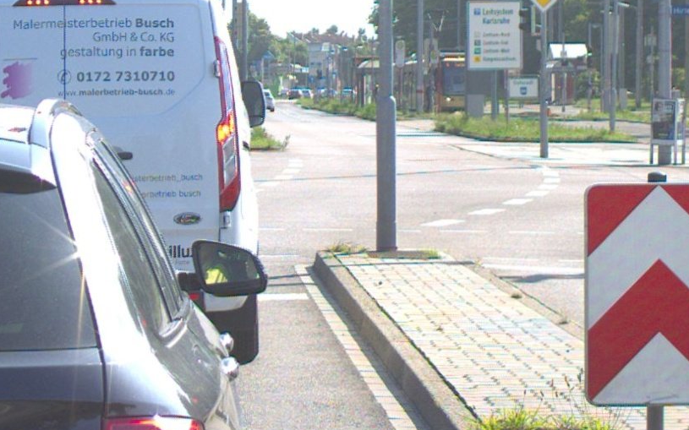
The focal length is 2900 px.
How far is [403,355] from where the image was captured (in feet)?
52.1

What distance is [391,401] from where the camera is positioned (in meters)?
13.7

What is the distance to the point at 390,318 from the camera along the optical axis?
1714 cm

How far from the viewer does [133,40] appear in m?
14.7

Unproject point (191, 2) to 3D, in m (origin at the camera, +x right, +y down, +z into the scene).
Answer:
(-0.78, -1.08, 14.78)

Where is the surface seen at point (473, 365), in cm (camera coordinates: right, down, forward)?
(64, 73, 1435)

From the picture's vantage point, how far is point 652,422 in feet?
39.0

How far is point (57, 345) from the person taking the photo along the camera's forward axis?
4.56m

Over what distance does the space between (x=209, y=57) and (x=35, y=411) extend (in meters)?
10.2

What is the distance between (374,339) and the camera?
55.9ft

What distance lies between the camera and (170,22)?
1476 centimetres

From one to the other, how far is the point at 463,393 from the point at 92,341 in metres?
8.40

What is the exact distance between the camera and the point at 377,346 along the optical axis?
16.4 metres

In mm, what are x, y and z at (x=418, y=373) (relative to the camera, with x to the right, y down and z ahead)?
(375, 793, 14668)
